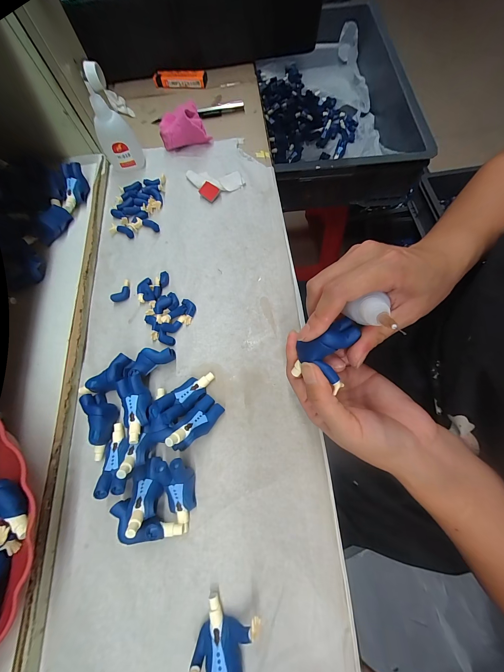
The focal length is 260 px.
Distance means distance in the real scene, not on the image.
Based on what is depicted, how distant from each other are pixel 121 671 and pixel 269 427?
0.197 metres

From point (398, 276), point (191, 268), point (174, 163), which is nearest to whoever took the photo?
point (398, 276)

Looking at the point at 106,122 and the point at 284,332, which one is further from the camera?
the point at 106,122

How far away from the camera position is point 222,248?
0.298 metres

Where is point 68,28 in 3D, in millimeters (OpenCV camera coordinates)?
(-206, -345, 291)

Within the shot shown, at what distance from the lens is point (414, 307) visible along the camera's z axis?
0.173 m

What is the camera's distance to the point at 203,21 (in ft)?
1.260

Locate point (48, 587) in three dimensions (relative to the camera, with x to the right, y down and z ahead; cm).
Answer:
(-15.8, 19.5, 20.1)

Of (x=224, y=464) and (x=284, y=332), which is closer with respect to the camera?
(x=224, y=464)

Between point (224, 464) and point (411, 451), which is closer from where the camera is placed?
point (411, 451)

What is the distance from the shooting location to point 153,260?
0.301m

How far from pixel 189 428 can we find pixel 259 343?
10.2 cm

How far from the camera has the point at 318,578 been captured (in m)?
0.194

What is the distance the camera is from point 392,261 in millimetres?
157

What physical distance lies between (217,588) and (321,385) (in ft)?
0.576

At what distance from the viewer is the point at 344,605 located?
0.621 feet

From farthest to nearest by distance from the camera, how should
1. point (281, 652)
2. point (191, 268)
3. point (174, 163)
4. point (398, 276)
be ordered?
point (174, 163) > point (191, 268) > point (281, 652) > point (398, 276)

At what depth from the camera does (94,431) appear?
0.224 m

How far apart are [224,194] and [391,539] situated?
45.5cm

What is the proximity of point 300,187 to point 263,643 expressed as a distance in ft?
2.108

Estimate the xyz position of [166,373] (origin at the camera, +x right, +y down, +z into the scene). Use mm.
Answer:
(-84, 38, 257)

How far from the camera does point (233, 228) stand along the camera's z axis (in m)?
0.308

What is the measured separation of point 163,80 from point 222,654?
0.657m
